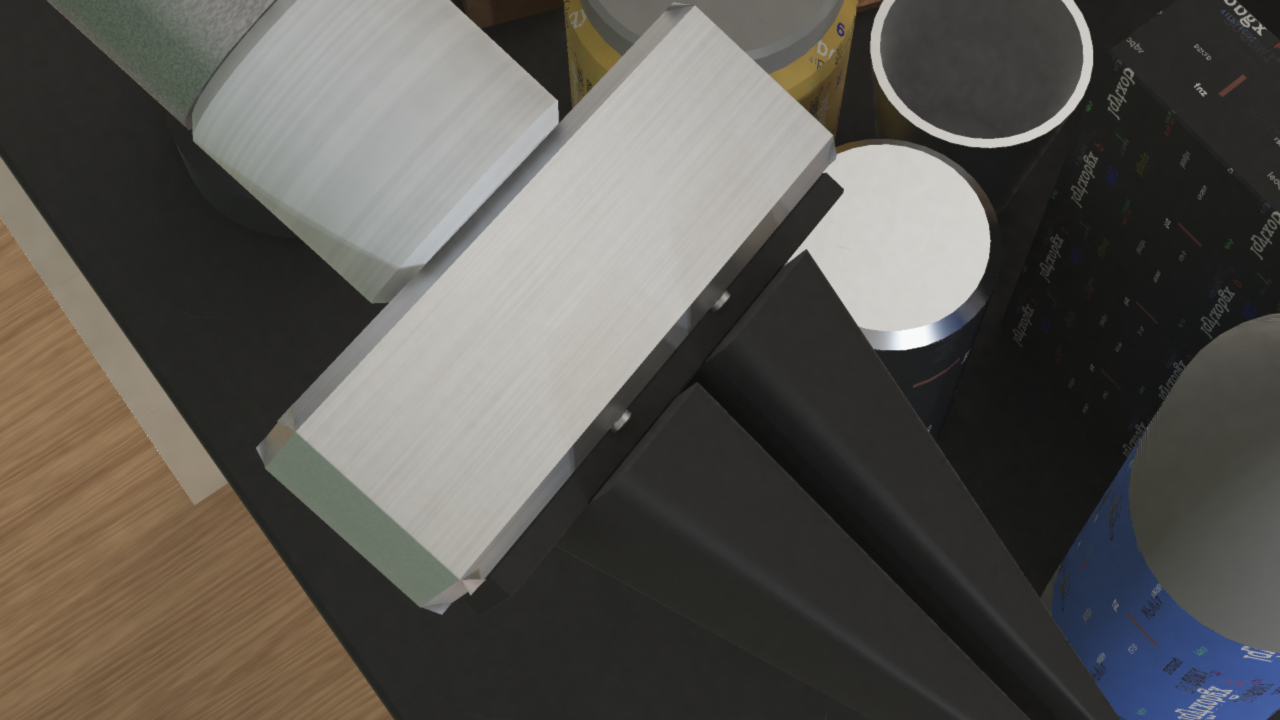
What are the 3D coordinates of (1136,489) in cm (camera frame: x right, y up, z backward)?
(12.3, -3.2, -51.3)

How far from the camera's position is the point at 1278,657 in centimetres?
50.9

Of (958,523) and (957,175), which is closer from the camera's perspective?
(958,523)

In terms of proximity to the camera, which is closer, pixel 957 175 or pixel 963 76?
pixel 957 175

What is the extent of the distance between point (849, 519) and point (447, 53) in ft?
0.393

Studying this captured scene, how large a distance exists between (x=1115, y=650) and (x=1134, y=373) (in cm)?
10.6

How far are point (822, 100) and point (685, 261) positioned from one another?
0.233m

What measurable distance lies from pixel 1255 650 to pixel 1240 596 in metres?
0.033

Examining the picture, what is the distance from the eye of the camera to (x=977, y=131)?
725mm

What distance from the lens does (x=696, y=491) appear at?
1.234 ft

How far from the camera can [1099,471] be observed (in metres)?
0.682

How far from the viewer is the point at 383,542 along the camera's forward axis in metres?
0.372

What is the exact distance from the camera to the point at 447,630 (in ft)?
2.178

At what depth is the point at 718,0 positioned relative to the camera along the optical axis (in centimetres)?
58.3

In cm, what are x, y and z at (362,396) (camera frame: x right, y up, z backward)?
(-4.9, -0.6, -36.6)

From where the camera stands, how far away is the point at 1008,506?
67.8 centimetres

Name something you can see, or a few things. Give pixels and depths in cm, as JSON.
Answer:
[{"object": "cup", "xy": [980, 81], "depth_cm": 71.2}]

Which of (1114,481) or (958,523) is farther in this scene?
(1114,481)
